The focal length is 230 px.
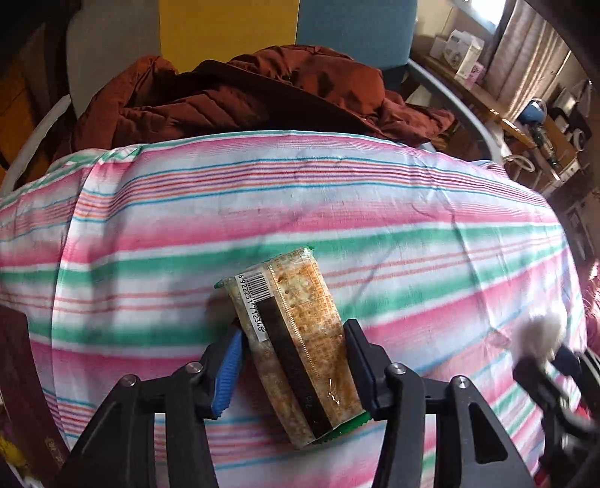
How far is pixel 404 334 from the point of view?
13.9cm

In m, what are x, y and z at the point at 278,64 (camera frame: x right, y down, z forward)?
(-0.022, -0.268, 0.228)

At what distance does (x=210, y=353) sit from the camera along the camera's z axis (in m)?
0.09

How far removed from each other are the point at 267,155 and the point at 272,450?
214 mm

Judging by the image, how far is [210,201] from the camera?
15.6 cm

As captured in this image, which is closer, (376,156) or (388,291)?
(388,291)

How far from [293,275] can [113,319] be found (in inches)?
4.77

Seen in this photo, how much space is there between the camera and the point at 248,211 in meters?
0.16

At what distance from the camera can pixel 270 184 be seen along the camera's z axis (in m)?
0.17

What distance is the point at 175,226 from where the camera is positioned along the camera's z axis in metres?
0.14

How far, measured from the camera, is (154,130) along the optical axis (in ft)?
0.70

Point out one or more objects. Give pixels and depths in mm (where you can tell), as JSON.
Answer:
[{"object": "dark red book", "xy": [19, 375]}, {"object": "striped cloth", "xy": [338, 210], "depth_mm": 166}, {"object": "cracker packet", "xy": [289, 322], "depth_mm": 108}]

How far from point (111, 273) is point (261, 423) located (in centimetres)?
13.8

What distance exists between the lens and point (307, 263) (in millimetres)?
119

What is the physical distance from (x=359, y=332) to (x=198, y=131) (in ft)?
0.94

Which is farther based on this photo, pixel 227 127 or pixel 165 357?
pixel 227 127

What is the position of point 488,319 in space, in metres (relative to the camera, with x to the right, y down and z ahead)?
(0.177, 0.052, 0.152)

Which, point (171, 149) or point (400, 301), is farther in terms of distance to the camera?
point (171, 149)
